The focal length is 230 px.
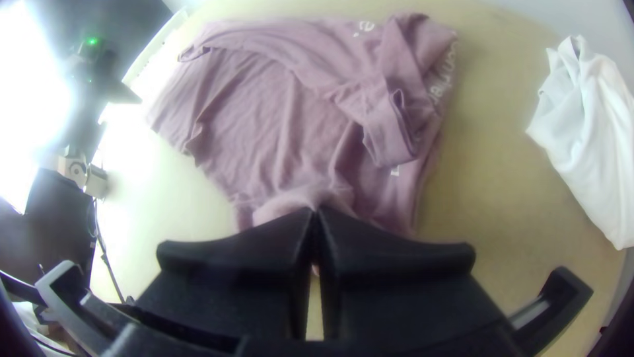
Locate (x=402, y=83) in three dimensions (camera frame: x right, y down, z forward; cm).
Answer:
(7.4, -5.9, 18.1)

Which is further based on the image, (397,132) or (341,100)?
(341,100)

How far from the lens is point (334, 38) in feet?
0.913

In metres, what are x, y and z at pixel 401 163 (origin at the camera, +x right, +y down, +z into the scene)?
(0.066, 0.009, 0.169)

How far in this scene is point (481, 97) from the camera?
0.186 m

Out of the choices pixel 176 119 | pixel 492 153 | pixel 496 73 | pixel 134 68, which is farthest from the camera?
pixel 134 68

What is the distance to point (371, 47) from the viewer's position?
0.234 metres

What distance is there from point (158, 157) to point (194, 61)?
0.227m

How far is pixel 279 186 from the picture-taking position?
218 mm

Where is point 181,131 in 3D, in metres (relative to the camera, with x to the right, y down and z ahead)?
(-0.217, -0.033, 0.314)

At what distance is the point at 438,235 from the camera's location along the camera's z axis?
0.508 ft

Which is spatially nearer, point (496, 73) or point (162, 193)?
point (496, 73)

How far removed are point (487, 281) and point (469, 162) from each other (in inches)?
4.21

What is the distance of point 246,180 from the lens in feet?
0.767

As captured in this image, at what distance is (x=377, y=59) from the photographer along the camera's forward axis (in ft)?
0.720

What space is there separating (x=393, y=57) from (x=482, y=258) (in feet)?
0.654

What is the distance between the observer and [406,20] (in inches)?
8.15

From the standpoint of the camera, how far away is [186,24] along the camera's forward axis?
0.588 meters

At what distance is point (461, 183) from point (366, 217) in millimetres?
87

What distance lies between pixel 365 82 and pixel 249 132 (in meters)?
0.146

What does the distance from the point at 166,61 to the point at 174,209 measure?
465mm

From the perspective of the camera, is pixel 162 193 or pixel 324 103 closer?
pixel 324 103

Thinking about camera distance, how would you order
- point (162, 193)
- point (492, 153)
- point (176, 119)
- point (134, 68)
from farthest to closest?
point (134, 68), point (176, 119), point (162, 193), point (492, 153)
